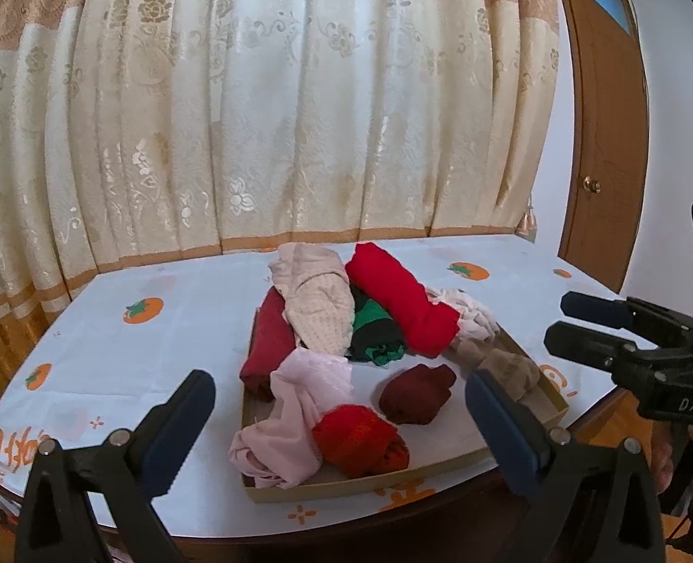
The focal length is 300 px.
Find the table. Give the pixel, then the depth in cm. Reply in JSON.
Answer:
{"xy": [160, 344], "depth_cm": 35.0}

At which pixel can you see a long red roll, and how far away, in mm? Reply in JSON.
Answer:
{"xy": [402, 304], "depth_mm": 321}

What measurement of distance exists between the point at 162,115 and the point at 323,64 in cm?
33.6

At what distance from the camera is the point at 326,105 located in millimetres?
532

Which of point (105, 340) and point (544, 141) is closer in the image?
point (105, 340)

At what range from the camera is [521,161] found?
26.53 inches

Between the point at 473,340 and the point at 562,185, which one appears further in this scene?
the point at 562,185

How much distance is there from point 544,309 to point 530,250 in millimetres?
323

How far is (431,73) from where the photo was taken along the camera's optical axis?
54.1 centimetres

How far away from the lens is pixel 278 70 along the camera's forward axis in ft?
1.567

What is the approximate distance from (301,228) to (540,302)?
512 millimetres

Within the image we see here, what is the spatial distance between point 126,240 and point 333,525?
2.203 ft

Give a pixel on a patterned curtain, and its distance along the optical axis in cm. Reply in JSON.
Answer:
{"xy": [274, 122], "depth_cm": 52.9}

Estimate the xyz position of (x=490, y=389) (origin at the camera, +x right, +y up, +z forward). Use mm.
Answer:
(48, -36, 88)

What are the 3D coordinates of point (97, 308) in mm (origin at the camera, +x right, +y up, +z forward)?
(-464, -48, 418)

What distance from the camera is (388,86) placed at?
534 millimetres

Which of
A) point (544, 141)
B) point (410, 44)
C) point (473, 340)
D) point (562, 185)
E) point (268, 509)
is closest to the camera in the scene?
point (268, 509)

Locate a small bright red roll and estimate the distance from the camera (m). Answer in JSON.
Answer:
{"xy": [358, 438], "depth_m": 0.199}

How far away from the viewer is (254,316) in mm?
408

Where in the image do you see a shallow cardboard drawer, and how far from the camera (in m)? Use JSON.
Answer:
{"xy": [358, 485], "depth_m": 0.183}

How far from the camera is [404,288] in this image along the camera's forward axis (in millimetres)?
326

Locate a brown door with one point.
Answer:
(600, 146)

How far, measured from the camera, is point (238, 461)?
17.5 cm
